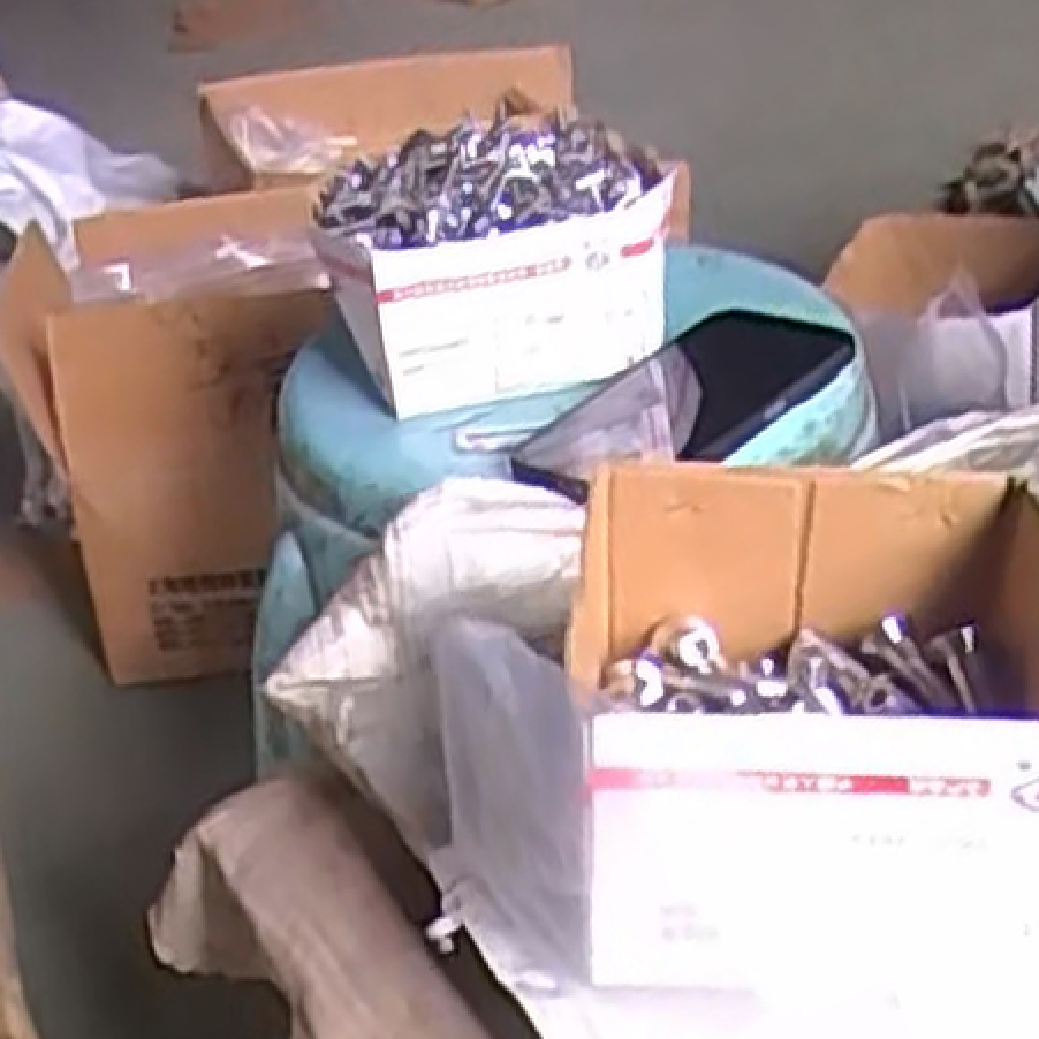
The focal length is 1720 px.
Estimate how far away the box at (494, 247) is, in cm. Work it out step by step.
Opposite edges: (315, 249), (666, 249)
Actual span ≈ 16.3 cm
Apparent span = 666 − 315 = 351 px
Distance from the camera = focal length × actual span ÷ apparent span = 1720 × 16.3 ÷ 351 = 79.9 cm
